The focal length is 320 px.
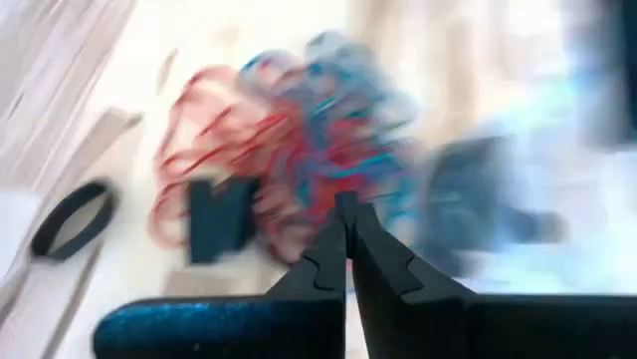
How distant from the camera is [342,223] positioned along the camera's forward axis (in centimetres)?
9.5

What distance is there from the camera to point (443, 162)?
0.301 m

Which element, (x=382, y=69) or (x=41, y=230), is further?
(x=382, y=69)

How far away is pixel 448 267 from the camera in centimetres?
27.0

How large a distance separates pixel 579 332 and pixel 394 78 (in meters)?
0.306

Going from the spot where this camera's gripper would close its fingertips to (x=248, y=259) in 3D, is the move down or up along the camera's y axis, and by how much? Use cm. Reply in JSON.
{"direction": "down", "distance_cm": 3.9}

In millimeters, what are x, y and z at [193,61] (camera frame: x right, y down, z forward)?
(-101, -96, 264)

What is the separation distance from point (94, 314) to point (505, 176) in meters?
0.355

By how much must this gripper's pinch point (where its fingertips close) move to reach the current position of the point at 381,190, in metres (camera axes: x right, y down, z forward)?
(0.044, -0.008, 0.161)

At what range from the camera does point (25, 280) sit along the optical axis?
0.192 m

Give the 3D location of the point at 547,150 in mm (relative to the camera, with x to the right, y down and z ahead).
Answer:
(248, -30, 343)

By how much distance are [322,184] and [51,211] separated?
17.6 cm

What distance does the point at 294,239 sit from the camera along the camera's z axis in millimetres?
242

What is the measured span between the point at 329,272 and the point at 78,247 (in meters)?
0.205

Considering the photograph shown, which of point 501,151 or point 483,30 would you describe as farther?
point 483,30

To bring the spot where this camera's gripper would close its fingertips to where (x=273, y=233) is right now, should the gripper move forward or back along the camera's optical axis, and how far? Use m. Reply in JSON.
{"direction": "forward", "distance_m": 0.130}

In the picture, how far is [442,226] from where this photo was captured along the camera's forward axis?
11.01 inches

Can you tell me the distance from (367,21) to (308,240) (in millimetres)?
232

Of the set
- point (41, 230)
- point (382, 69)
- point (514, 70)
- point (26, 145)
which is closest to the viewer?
point (41, 230)

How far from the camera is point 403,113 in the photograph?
12.04 inches

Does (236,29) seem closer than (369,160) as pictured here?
No

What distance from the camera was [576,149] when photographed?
355 millimetres

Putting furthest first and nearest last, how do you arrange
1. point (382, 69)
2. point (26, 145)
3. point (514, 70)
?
point (514, 70)
point (382, 69)
point (26, 145)

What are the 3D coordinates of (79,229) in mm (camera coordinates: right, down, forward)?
(-154, 33, 207)

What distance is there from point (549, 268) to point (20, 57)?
1.529 feet

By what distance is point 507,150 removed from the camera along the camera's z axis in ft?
1.075

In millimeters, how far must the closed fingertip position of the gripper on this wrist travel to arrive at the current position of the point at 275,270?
139
